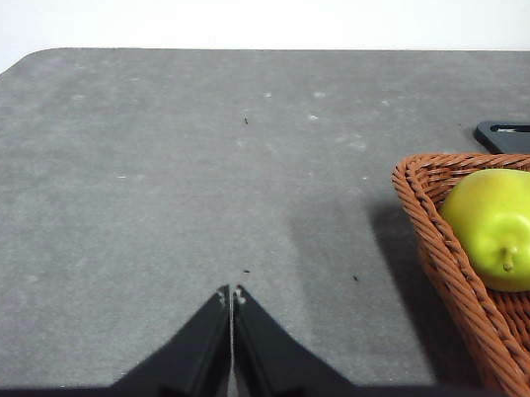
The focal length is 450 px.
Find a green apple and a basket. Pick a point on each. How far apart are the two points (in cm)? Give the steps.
Green apple: pixel (491, 209), depth ~ 23.8 cm
Basket: pixel (496, 322), depth ~ 18.9 cm
Gap across the image ~ 5.4 cm
Depth gap = 23.8 - 18.9 = 4.9 cm
Distance = sqrt(gap across the image**2 + depth gap**2) = sqrt(5.4**2 + 4.9**2) = 7.3 cm
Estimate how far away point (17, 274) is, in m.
0.303
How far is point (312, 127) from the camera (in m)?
0.494
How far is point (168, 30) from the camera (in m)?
0.719
